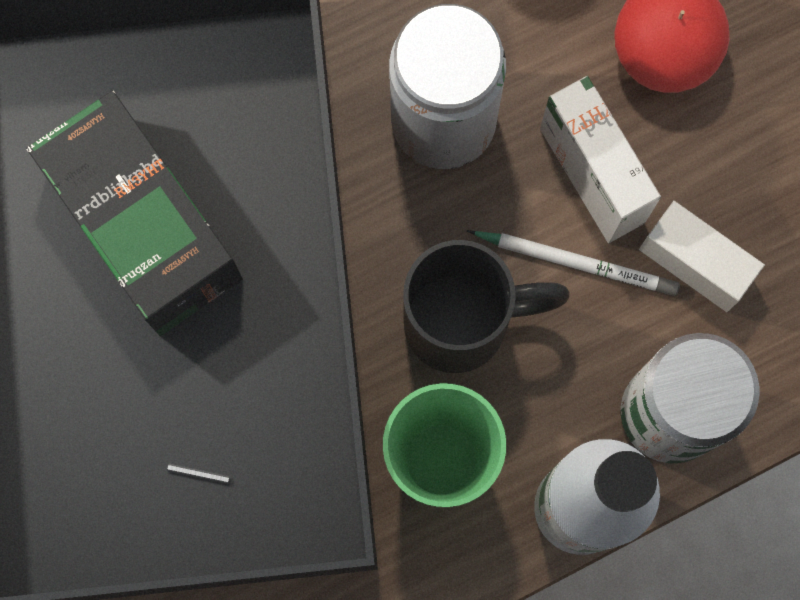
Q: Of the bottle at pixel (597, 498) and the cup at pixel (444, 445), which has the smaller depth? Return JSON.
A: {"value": "bottle"}
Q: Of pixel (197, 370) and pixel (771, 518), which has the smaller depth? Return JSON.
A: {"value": "pixel (197, 370)"}
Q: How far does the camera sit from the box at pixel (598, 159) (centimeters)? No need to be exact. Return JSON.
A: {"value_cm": 105}
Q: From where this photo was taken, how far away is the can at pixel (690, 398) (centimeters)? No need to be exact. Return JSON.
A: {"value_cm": 97}
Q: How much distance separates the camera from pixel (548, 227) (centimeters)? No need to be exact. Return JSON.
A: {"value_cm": 112}
